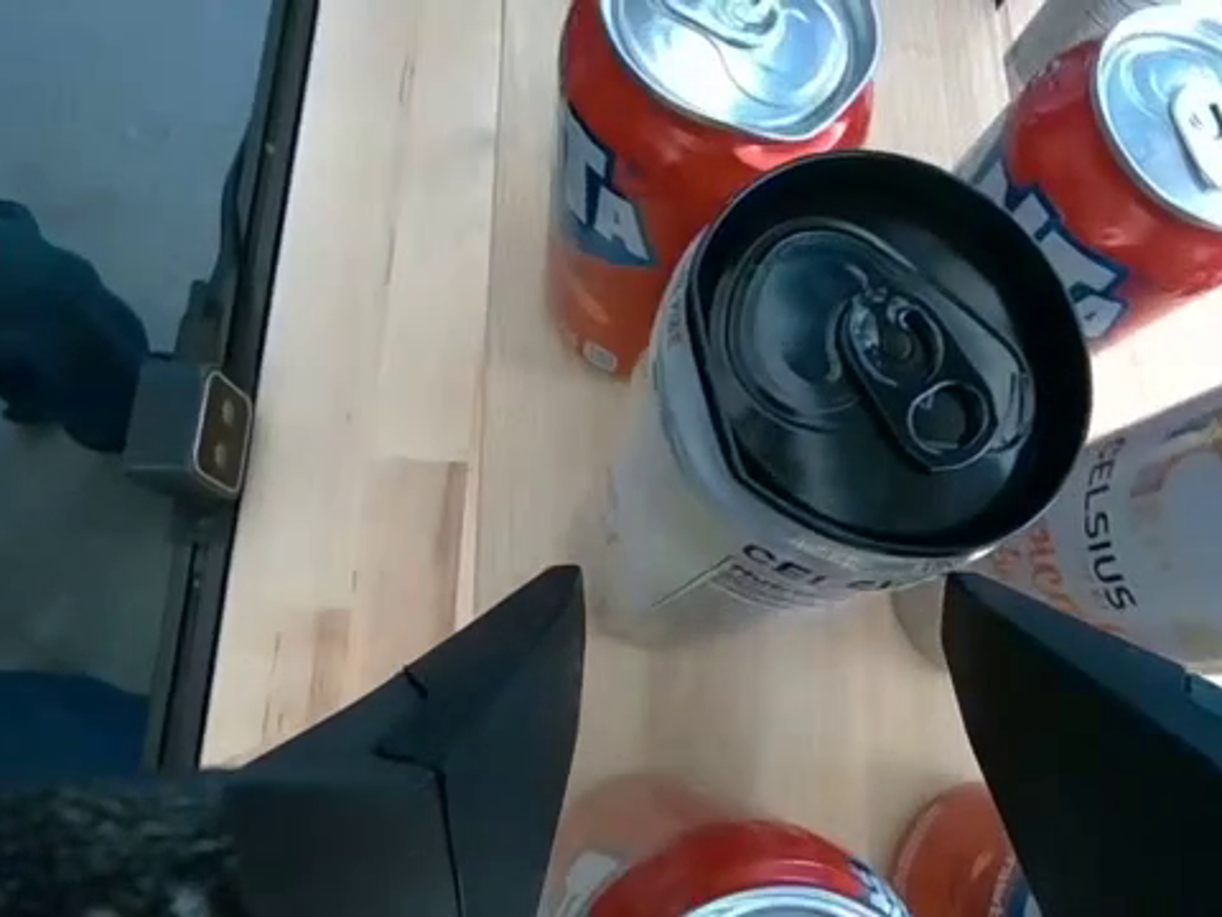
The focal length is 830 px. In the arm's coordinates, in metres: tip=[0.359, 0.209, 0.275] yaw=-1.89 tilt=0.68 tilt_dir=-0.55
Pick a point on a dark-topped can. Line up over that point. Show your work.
Dark-topped can: at (859, 421)
Where the gripper would land: (657, 659)
Gap right in the image ≈ 0.004 m
Gap up in the image ≈ 0.019 m
Image right, in the arm's axes = (cos(yaw), sin(yaw)) = (cos(-1.89), sin(-1.89)) = (-0.314, -0.949)
Image up, in the arm's axes = (-sin(yaw), cos(yaw)) = (0.949, -0.314)
Move = gap right × image right + gap up × image up = 0.004 × (-0.314, -0.949) + 0.019 × (0.949, -0.314) = (0.017, -0.010) m
Target = tip + move = (0.359, 0.209) + (0.017, -0.010) = (0.376, 0.199) m
Length of the move = √(0.017² + (-0.010)²) = 0.01972 m
Lined up to begin with (within 0.02 m)? 0.01972 < 0.02, so yes
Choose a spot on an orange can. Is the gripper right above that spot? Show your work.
Orange can: at (955, 874)
Where the gripper would land: (657, 659)
Gap right in the image ≈ 0.071 m
Gap up in the image ≈ -0.053 m
Image right, in the arm's axes = (cos(yaw), sin(yaw)) = (cos(-1.89), sin(-1.89)) = (-0.314, -0.949)
Image up, in the arm's axes = (-sin(yaw), cos(yaw)) = (0.949, -0.314)
Move = gap right × image right + gap up × image up = 0.071 × (-0.314, -0.949) + (-0.053) × (0.949, -0.314) = (-0.073, -0.051) m
Target = tip + move = (0.359, 0.209) + (-0.073, -0.051) = (0.286, 0.158) m
Length of the move = √((-0.073)² + (-0.051)²) = 0.089 m
Lined up (within 0.02 m)? 0.089 ≥ 0.02, so no
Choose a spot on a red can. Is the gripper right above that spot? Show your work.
Red can: at (1141, 156)
Where the gripper would land: (657, 659)
Gap right in the image ≈ 0.083 m
Gap up in the image ≈ 0.095 m
Image right, in the arm's axes = (cos(yaw), sin(yaw)) = (cos(-1.89), sin(-1.89)) = (-0.314, -0.949)
Image up, in the arm's axes = (-sin(yaw), cos(yaw)) = (0.949, -0.314)
Move = gap right × image right + gap up × image up = 0.083 × (-0.314, -0.949) + 0.095 × (0.949, -0.314) = (0.064, -0.109) m
Target = tip + move = (0.359, 0.209) + (0.064, -0.109) = (0.423, 0.100) m
Length of the move = √(0.064² + (-0.109)²) = 0.126 m
Lined up (within 0.02 m)? 0.126 ≥ 0.02, so no
